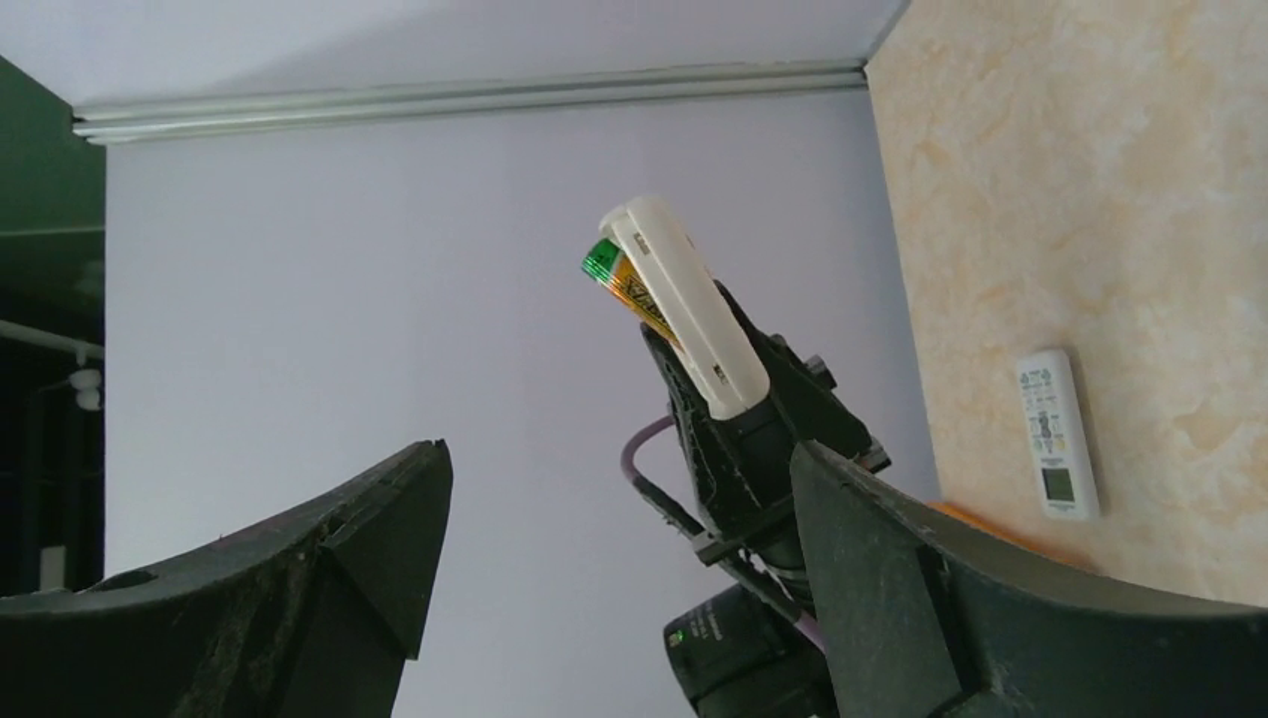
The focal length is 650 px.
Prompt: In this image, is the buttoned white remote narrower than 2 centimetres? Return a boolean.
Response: false

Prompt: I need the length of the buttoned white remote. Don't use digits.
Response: thirteen centimetres

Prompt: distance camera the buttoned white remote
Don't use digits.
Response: fifty centimetres

